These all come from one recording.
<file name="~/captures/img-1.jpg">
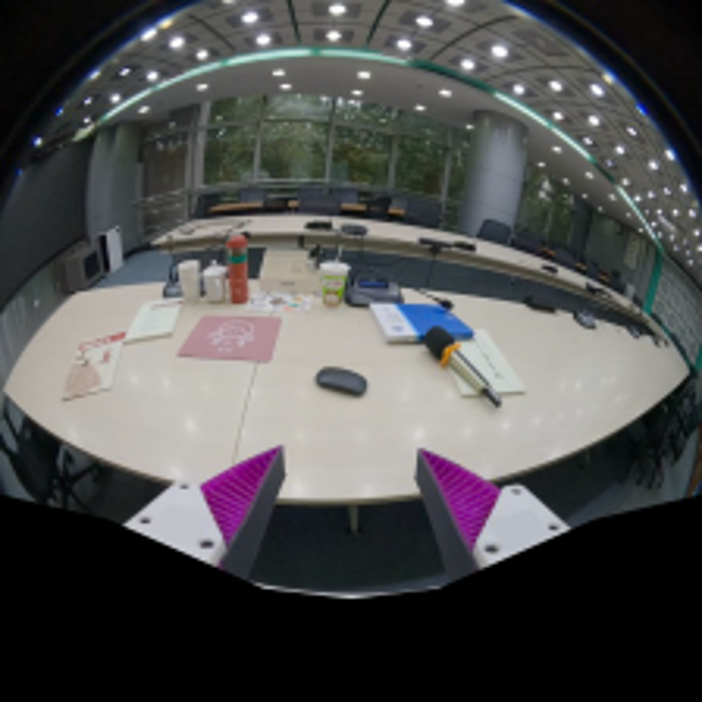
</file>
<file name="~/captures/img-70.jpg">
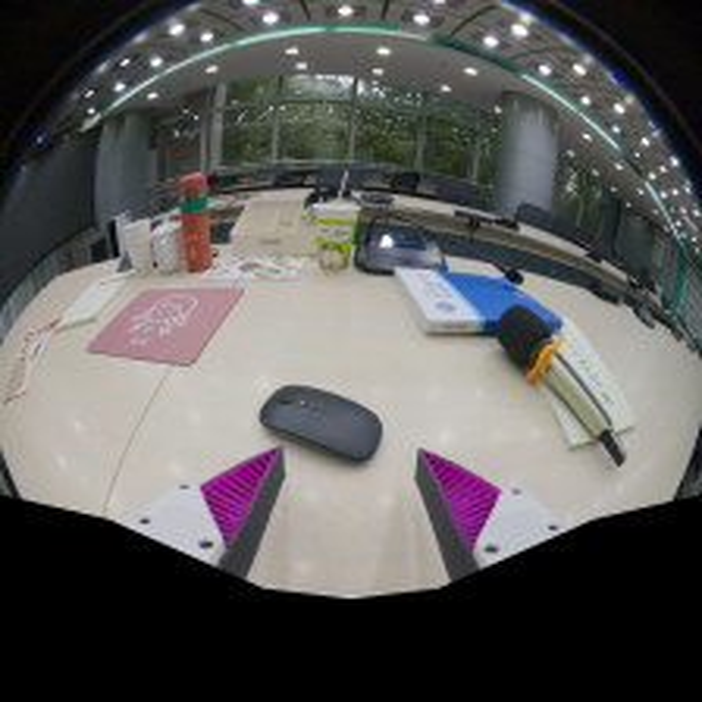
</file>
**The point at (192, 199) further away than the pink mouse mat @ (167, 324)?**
Yes

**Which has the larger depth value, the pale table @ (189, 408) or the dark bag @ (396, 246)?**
I'd go with the dark bag.

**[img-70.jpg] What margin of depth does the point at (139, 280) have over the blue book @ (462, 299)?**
0.074 m.

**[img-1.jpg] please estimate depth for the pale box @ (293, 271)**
0.955 m.

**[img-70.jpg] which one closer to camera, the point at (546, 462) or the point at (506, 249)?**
Closer: the point at (546, 462)

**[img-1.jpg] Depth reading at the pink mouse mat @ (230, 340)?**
It's roughly 0.684 m from the lens.

